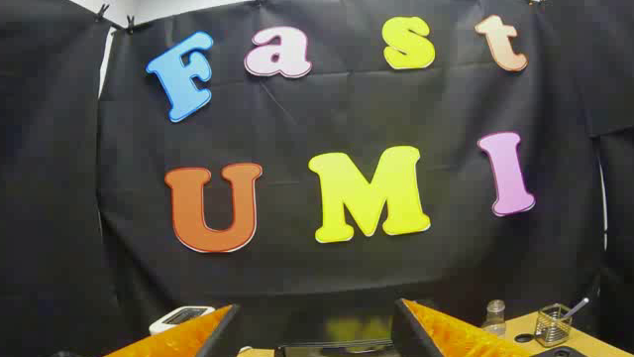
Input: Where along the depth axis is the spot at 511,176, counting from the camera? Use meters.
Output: 0.814 m.
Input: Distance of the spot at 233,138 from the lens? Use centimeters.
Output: 89.0 cm.
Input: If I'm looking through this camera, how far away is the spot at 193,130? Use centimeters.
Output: 89.3 cm.
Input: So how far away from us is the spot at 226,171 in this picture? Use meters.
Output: 0.866 m.
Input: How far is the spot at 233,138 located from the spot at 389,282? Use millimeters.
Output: 633 mm.
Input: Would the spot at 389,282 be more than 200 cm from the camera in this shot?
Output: No.
